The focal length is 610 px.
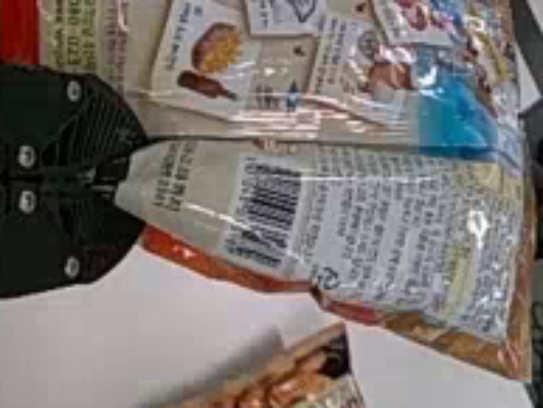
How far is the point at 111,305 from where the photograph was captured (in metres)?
0.367

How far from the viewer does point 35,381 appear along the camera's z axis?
1.103 feet

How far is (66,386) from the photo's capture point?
1.128ft

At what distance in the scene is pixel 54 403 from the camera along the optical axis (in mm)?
339

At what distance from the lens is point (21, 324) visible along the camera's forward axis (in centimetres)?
33.8

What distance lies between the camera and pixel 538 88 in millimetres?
2529

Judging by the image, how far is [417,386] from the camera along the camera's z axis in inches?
19.43

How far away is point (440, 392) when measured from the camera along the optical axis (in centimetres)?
50.6

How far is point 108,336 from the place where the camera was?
0.360 metres
